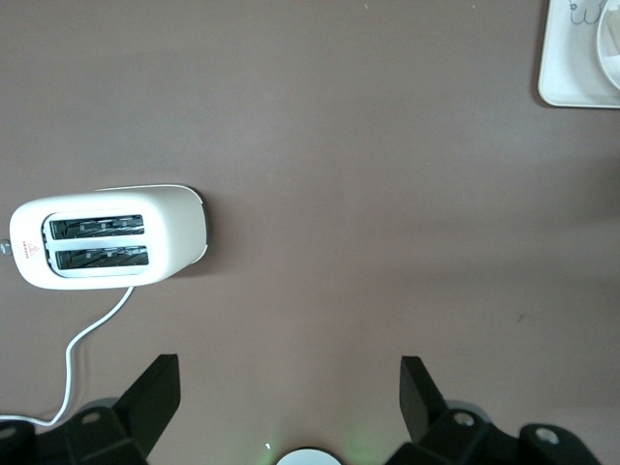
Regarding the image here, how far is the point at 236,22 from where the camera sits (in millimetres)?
589

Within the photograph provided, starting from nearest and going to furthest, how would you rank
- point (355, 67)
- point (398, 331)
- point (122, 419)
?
point (122, 419), point (355, 67), point (398, 331)

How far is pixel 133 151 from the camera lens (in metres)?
0.627

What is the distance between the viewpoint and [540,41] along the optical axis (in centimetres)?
57.7

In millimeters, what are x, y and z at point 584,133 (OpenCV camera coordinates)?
(435, -166, 596)

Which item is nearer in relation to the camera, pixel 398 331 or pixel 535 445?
pixel 535 445

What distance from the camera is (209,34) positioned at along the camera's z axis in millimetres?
593

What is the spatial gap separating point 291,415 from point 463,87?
640mm

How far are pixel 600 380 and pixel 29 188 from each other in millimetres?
1055

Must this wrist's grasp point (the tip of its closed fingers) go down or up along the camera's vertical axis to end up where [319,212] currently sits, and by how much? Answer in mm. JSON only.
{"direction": "up", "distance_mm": 103}

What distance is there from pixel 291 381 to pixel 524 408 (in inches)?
16.75

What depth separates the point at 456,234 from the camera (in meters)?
0.629

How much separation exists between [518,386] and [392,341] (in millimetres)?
242

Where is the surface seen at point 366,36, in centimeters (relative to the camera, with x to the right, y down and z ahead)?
(8.4, -31.4, 58.5)

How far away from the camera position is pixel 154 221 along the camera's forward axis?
0.486m

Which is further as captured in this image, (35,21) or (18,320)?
(18,320)

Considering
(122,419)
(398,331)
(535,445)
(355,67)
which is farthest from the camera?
(398,331)

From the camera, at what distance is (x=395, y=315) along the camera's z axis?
0.655 m

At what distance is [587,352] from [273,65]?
28.55 inches

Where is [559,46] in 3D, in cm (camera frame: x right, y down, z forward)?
(38.1, -29.3, 57.5)

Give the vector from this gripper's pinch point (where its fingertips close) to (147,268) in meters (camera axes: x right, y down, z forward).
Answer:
(-0.212, -0.019, 0.338)

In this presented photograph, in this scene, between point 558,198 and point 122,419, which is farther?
point 558,198

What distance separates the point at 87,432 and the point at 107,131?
63.7 cm

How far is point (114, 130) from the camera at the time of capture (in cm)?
62.3

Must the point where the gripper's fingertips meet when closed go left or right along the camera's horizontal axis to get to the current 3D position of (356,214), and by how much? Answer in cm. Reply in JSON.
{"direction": "right", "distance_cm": 8.2}

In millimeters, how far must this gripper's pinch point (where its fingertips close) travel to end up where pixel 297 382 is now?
556

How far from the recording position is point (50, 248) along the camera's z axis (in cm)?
49.6
